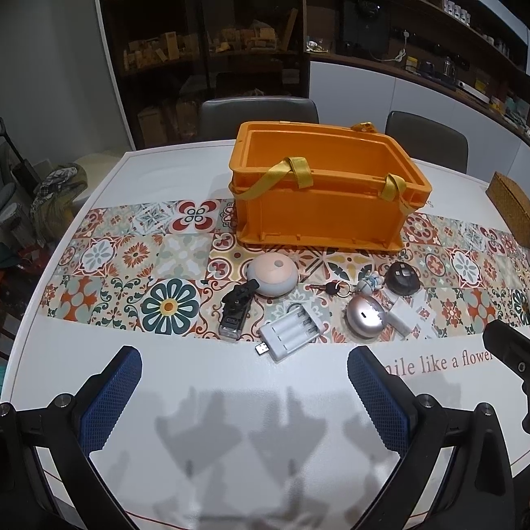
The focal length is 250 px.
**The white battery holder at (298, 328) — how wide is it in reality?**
0.047 metres or so.

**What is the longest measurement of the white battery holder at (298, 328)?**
It's 0.087 metres long.

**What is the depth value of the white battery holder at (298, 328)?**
I'd say 0.314 metres.

